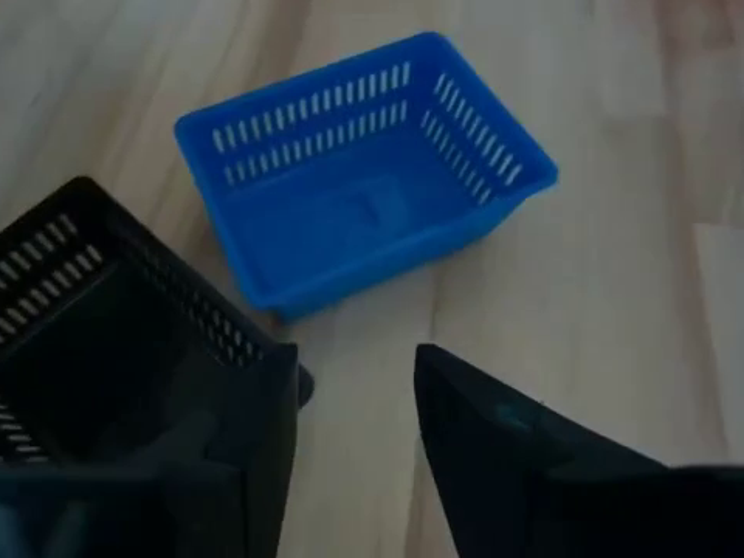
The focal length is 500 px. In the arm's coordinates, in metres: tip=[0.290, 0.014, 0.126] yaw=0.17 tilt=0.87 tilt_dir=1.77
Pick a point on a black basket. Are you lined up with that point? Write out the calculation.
Black basket: at (72, 340)
Spot straight below the gripper: (351, 477)
Offset right in the image ≈ -0.142 m
Offset up in the image ≈ 0.066 m
Image right, in the arm's axes = (cos(yaw), sin(yaw)) = (cos(0.17), sin(0.17)) = (0.986, 0.169)
Image up, in the arm's axes = (-sin(yaw), cos(yaw)) = (-0.169, 0.986)
Move = offset right × image right + offset up × image up = -0.142 × (0.986, 0.169) + 0.066 × (-0.169, 0.986) = (-0.151, 0.041) m
Goal = tip + move = (0.290, 0.014) + (-0.151, 0.041) = (0.139, 0.055) m
Distance to move = √((-0.151)² + 0.041²) = 0.156 m
Lined up (within 0.02 m)? 0.156 ≥ 0.02, so no
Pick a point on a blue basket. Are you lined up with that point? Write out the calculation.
Blue basket: at (365, 163)
Spot straight below the gripper: (351, 477)
Offset right in the image ≈ 0.014 m
Offset up in the image ≈ 0.177 m
Image right, in the arm's axes = (cos(yaw), sin(yaw)) = (cos(0.17), sin(0.17)) = (0.986, 0.169)
Image up, in the arm's axes = (-sin(yaw), cos(yaw)) = (-0.169, 0.986)
Move = offset right × image right + offset up × image up = 0.014 × (0.986, 0.169) + 0.177 × (-0.169, 0.986) = (-0.016, 0.177) m
Goal = tip + move = (0.290, 0.014) + (-0.016, 0.177) = (0.274, 0.191) m
Distance to move = √((-0.016)² + 0.177²) = 0.178 m
Lined up (within 0.02 m)? 0.178 ≥ 0.02, so no
